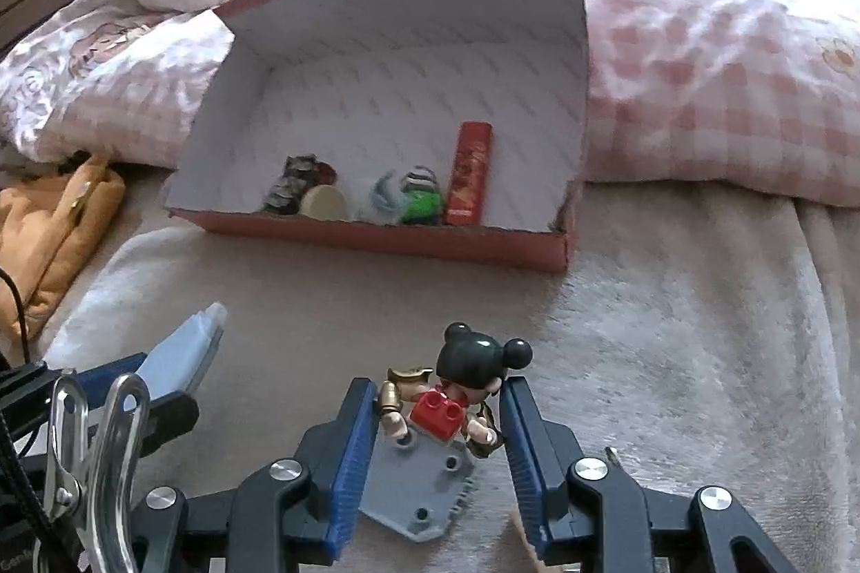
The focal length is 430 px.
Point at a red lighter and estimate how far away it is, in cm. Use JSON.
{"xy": [473, 142], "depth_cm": 23.8}
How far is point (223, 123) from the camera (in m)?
0.300
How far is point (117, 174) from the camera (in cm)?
41.6
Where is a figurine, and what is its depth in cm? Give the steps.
Position in the image: (473, 364)
Endpoints: (438, 440), (468, 328)
Size in the image = √((468 − 438)² + (440 − 328)²) = 116 px
Real size ≈ 3.3 cm
Depth = focal length × real size ÷ size in the image = 430 × 3.3 ÷ 116 = 12.2 cm
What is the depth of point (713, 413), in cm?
14.8
